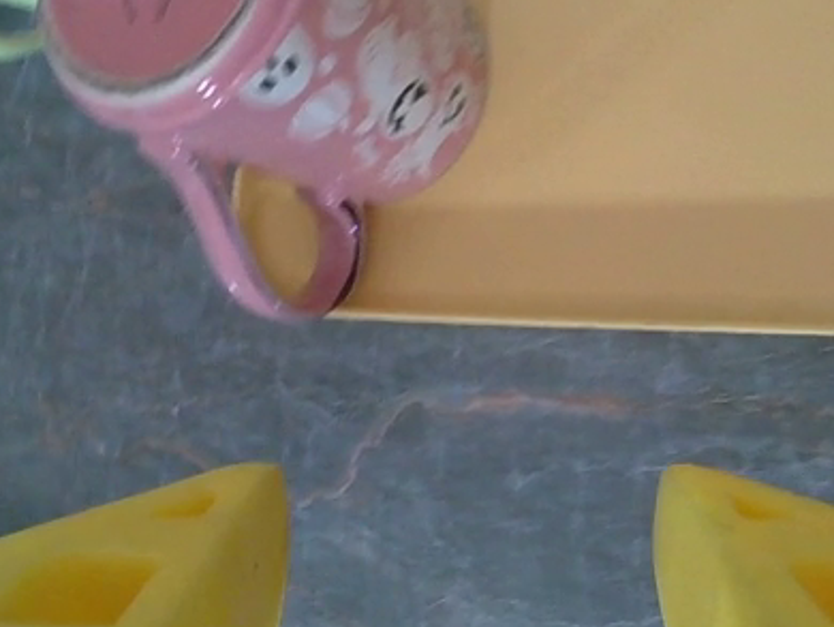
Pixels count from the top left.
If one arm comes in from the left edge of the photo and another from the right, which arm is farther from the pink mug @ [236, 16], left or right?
right
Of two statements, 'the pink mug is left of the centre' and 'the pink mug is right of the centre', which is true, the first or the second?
the first
